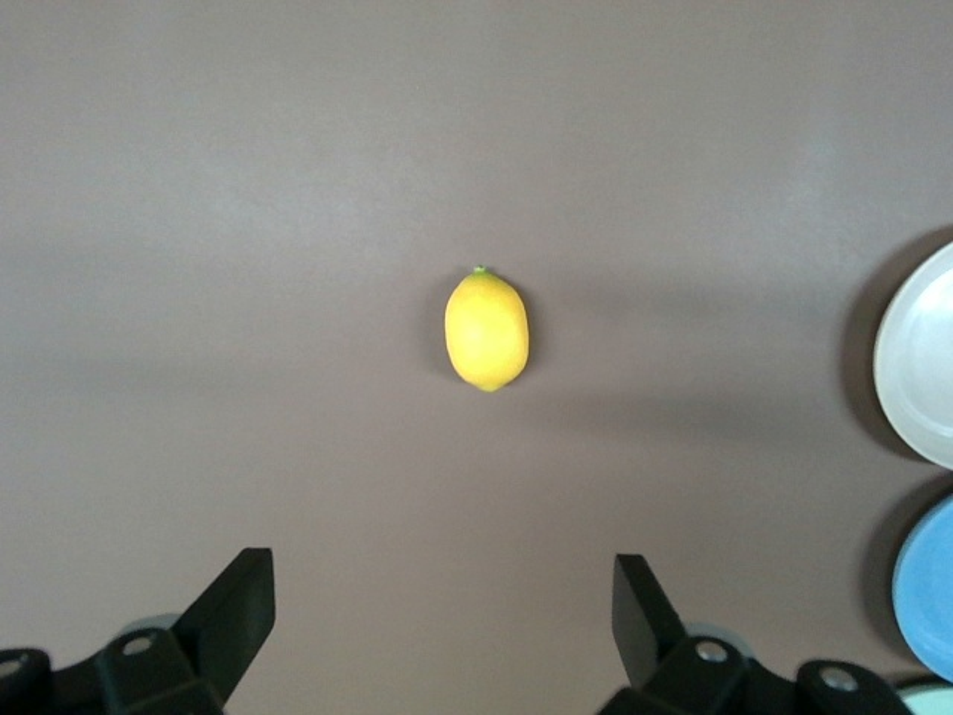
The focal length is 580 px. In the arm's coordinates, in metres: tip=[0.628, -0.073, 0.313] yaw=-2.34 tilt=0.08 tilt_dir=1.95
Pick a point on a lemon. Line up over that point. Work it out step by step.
Lemon: at (484, 321)
Where the gripper would land: (479, 387)
Gap right in the image: about 0.006 m
Gap up in the image: about 0.052 m
Image right, in the arm's axes = (cos(yaw), sin(yaw)) = (cos(-2.34), sin(-2.34)) = (-0.696, -0.718)
Image up, in the arm's axes = (-sin(yaw), cos(yaw)) = (0.718, -0.696)
Move = gap right * image right + gap up * image up = 0.006 * (-0.696, -0.718) + 0.052 * (0.718, -0.696) = (0.033, -0.040) m
New position = tip + move = (0.628, -0.073) + (0.033, -0.040) = (0.661, -0.113) m
Distance to move = sqrt(0.033^2 + (-0.040)^2) = 0.052 m
Lined up to begin with (within 0.02 m)? 0.052 >= 0.02, so no
